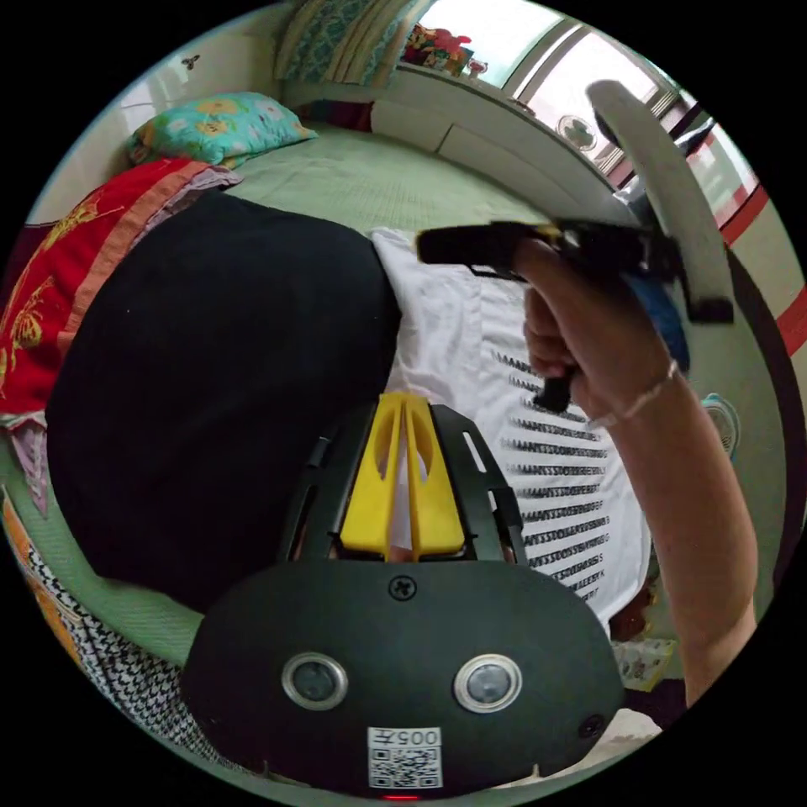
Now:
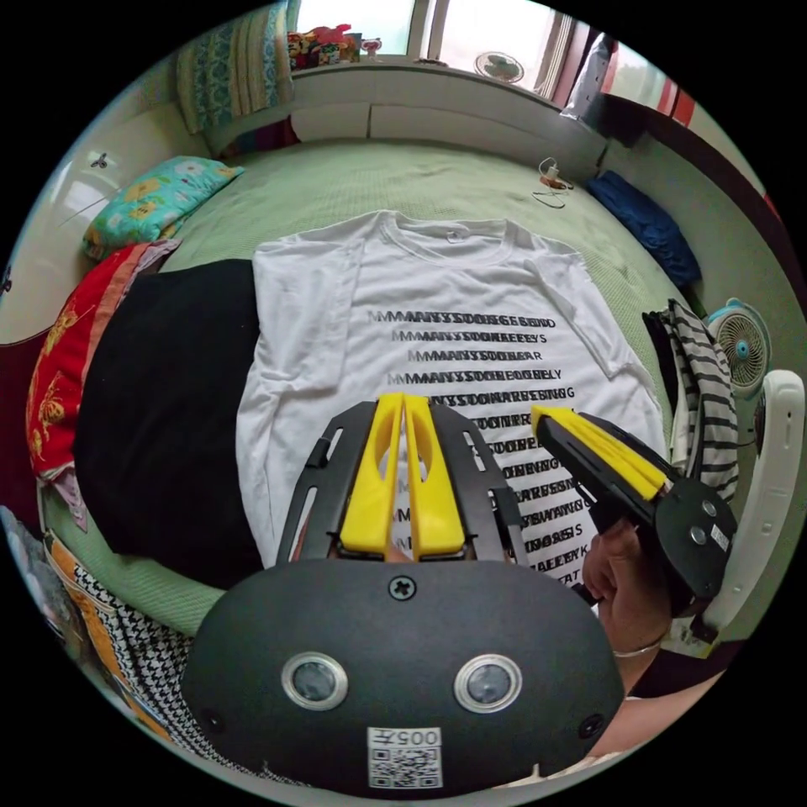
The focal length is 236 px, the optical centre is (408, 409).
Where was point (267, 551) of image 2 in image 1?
hidden
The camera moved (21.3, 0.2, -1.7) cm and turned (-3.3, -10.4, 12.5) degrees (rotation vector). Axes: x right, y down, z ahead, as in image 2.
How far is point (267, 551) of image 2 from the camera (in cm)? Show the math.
In image 1: hidden, so can't triangulate
Depth by eye ≈ 21.1 cm
